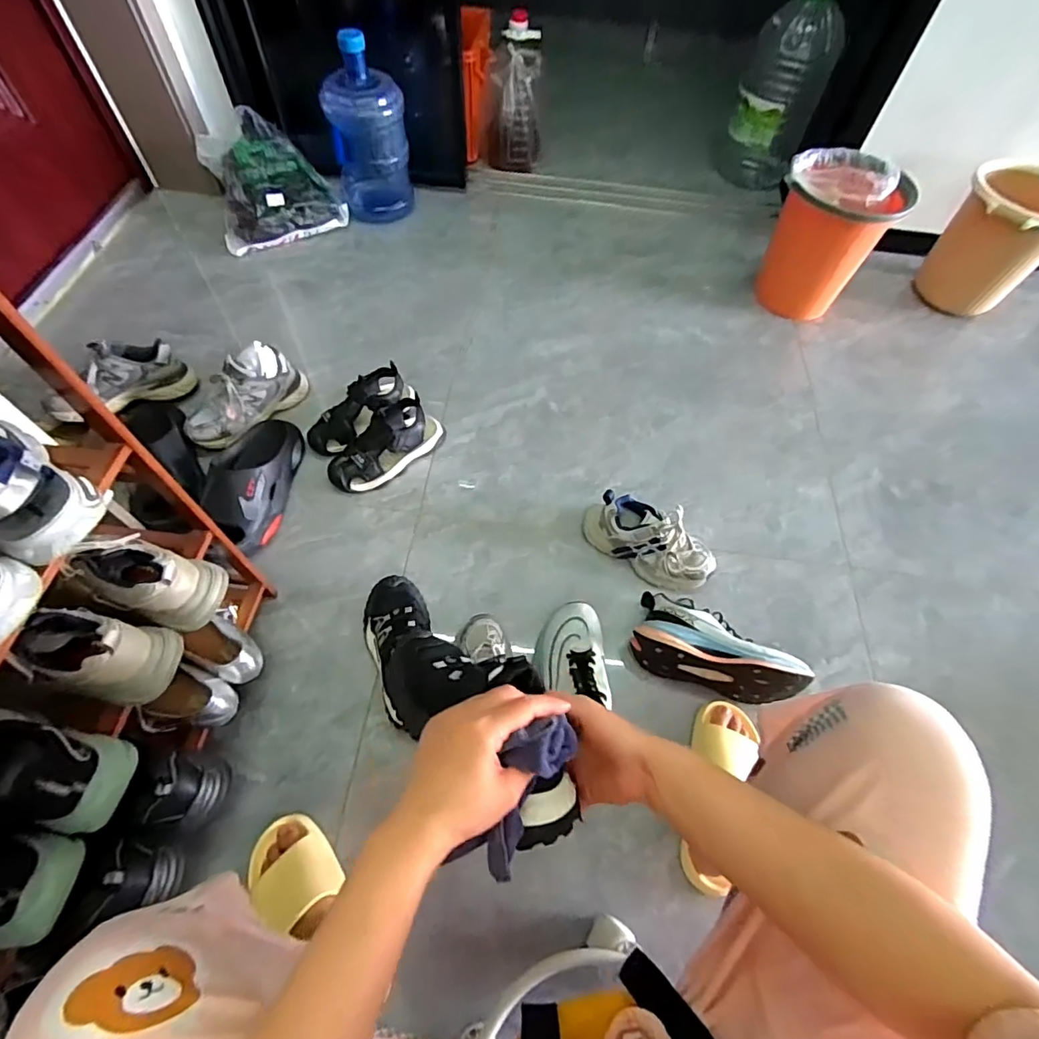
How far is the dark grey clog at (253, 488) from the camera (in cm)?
97.8
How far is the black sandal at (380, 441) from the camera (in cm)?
102.2
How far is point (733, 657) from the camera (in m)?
0.787
